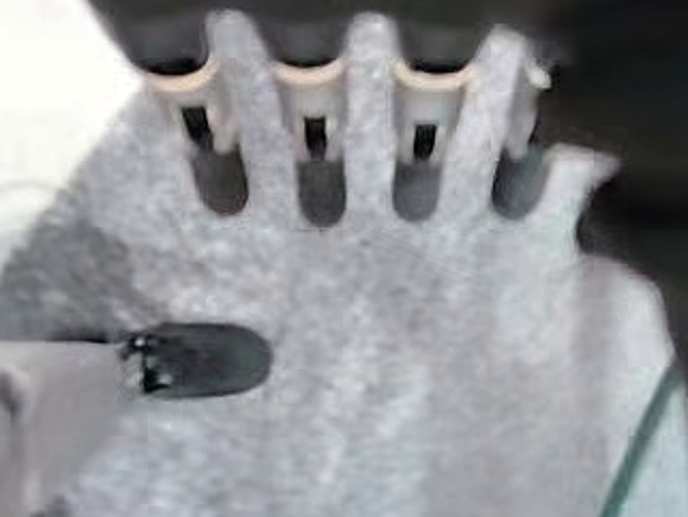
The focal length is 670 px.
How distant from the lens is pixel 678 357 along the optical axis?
74 millimetres

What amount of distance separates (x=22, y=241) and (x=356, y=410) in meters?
0.334

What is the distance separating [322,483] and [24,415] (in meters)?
0.400

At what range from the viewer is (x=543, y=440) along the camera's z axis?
69.9 cm

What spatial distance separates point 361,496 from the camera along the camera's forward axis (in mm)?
644

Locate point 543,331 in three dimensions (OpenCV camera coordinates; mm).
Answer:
(213, 78, 710)

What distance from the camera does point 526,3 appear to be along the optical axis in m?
0.072

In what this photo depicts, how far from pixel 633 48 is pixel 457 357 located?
640 mm

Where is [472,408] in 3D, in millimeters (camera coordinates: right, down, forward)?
(134, 156, 682)

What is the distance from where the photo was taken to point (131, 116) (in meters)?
0.630

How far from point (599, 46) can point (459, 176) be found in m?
0.645

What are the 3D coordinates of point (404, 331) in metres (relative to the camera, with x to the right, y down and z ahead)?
(0.060, 0.074, 0.670)

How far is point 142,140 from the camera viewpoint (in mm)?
629

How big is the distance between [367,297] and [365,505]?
20.8 centimetres

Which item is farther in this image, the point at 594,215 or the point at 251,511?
the point at 251,511

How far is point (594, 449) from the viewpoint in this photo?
714 mm

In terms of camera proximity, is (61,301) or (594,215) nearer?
(594,215)

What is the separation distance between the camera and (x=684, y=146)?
0.057m

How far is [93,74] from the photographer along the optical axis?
63.4cm

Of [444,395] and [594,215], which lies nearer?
[594,215]

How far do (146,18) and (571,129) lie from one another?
49mm
